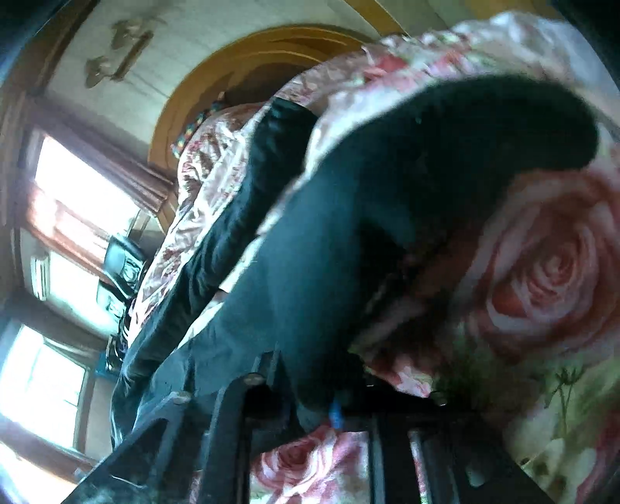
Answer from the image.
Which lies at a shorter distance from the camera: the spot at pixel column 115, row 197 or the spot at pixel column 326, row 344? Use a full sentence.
Of the two, the spot at pixel column 115, row 197 and the spot at pixel column 326, row 344, the one nearest the camera is the spot at pixel column 326, row 344.

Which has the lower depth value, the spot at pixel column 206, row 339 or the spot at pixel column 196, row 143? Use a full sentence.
Of the spot at pixel column 206, row 339 and the spot at pixel column 196, row 143, the camera is closer to the spot at pixel column 206, row 339.

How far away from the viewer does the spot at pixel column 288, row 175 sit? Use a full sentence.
The spot at pixel column 288, row 175 sits 258 millimetres from the camera.

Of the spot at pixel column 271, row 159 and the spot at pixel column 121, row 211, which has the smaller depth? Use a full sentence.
Measured from the camera, the closer of the spot at pixel column 271, row 159 and the spot at pixel column 121, row 211 is the spot at pixel column 271, row 159.

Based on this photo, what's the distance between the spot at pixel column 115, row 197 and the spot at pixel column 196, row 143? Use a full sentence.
The direct distance between the spot at pixel column 115, row 197 and the spot at pixel column 196, row 143 works out to 1119 millimetres.

